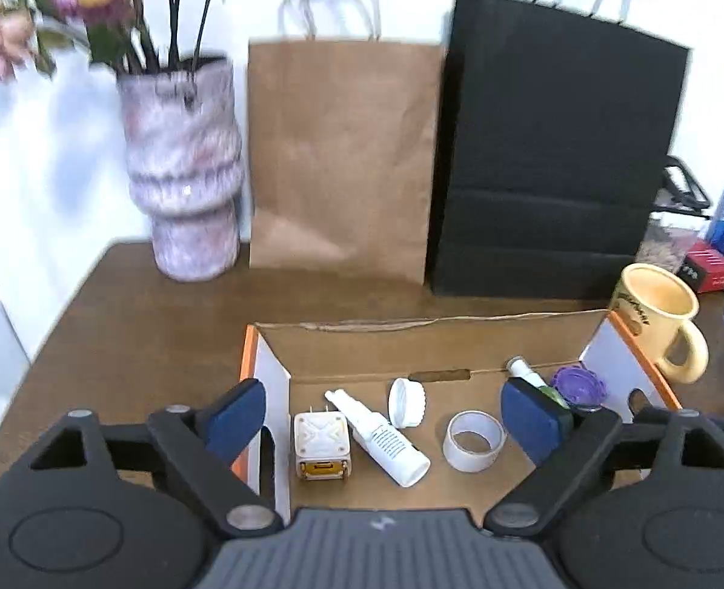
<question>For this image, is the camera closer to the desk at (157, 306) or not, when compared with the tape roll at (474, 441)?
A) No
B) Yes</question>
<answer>A</answer>
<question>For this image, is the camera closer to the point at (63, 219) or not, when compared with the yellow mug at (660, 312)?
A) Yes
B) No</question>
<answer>B</answer>
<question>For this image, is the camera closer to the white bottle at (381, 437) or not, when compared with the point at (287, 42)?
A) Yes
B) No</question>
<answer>A</answer>
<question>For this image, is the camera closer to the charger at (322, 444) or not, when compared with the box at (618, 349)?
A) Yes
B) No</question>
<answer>A</answer>
